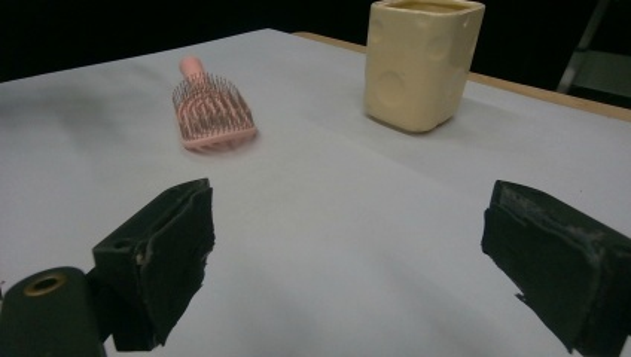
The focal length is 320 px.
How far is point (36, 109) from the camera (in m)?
0.379
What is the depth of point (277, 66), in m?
0.488
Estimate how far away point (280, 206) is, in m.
0.237
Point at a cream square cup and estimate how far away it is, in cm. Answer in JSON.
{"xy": [423, 31], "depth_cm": 25.9}
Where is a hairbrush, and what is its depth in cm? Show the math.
Position in the image: (213, 113)
Endpoints: (174, 108), (238, 93)
Size in the image = sqrt((238 - 174)^2 + (108 - 93)^2) = 66 px
Actual size: about 6.8 cm
Distance from the camera = focal length * actual size / size in the image = 320 * 6.8 / 66 = 33.0 cm
